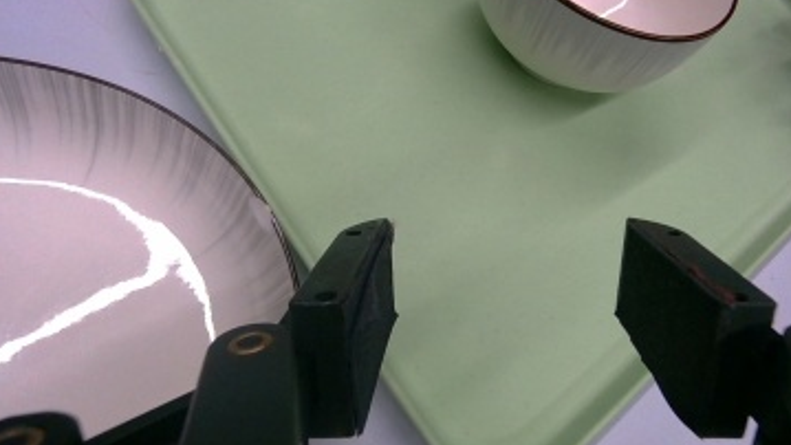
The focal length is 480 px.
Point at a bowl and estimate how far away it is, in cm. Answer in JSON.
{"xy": [602, 29], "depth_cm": 17.2}
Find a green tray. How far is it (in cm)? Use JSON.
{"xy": [380, 115], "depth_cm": 20.6}
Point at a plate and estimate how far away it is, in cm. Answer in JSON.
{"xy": [139, 265], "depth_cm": 15.3}
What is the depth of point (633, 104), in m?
0.255
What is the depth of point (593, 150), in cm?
23.4
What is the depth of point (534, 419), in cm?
17.5
